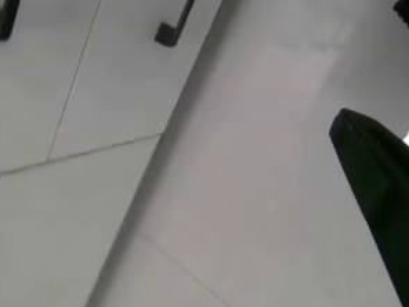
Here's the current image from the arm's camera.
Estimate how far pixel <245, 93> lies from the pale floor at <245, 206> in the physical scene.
16.8 cm
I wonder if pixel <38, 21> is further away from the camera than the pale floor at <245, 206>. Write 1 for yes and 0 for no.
0
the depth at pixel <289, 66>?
64.0 cm
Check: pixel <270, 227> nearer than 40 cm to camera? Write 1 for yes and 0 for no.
0
